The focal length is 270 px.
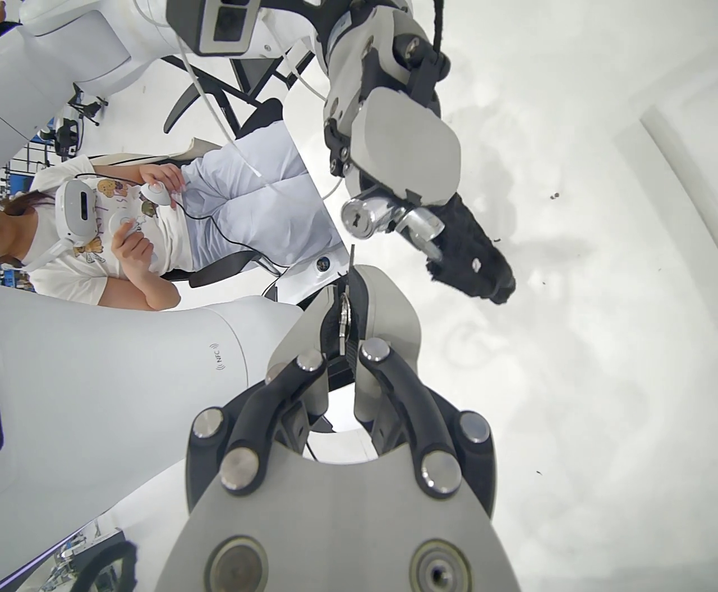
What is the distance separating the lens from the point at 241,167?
0.72 m

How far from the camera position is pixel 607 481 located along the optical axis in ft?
0.98

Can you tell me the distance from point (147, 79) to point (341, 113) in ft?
11.15

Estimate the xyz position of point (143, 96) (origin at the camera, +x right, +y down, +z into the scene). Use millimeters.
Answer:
(-1980, -1792, 2382)

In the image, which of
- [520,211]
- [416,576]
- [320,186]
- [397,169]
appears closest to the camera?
[416,576]

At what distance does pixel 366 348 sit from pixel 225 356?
34.9 centimetres

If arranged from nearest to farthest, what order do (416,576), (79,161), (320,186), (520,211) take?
(416,576) → (520,211) → (320,186) → (79,161)

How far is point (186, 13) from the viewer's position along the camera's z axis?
0.380ft

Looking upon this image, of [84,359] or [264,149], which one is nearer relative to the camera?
[84,359]

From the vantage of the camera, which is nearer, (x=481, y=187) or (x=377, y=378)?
(x=377, y=378)

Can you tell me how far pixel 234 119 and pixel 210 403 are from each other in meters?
0.85

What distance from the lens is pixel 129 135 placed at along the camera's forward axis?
2.56 m

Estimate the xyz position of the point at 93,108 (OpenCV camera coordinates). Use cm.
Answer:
(-304.7, -208.2, 288.3)

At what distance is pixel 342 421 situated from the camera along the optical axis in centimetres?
86.8

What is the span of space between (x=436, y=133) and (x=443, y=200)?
0.03 meters

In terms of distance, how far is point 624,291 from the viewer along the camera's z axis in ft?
0.94

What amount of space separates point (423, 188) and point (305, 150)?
485 mm

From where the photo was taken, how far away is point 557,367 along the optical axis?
0.33 m

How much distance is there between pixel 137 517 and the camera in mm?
2021

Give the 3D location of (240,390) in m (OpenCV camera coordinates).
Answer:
(-0.158, 0.149, 0.375)

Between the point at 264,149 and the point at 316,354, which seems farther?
the point at 264,149

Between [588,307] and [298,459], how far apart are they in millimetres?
384

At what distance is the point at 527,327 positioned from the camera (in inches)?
13.53
